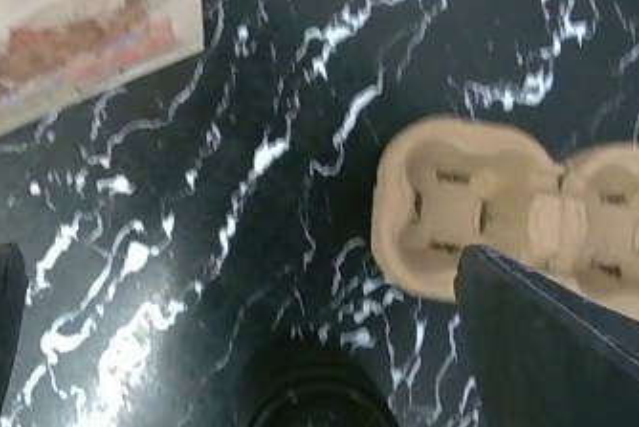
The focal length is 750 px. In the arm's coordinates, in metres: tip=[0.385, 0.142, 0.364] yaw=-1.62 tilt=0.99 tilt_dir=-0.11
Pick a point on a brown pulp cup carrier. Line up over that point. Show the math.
Brown pulp cup carrier: pixel (624, 223)
Spot straight below the gripper: (204, 252)
Gap right in the image ~ 0.274 m
Gap up in the image ~ 0.015 m
Image right, in the arm's axes = (cos(yaw), sin(yaw)) = (cos(-1.62), sin(-1.62)) = (-0.049, -0.999)
Image up, in the arm's axes = (-sin(yaw), cos(yaw)) = (0.999, -0.049)
Move = gap right * image right + gap up * image up = 0.274 * (-0.049, -0.999) + 0.015 * (0.999, -0.049) = (0.002, -0.274) m
Goal = tip + move = (0.385, 0.142) + (0.002, -0.274) = (0.387, -0.132) m
Length of the move = sqrt(0.002**2 + (-0.274)**2) = 0.274 m
Lined up to begin with (within 0.02 m)? 0.274 >= 0.02, so no
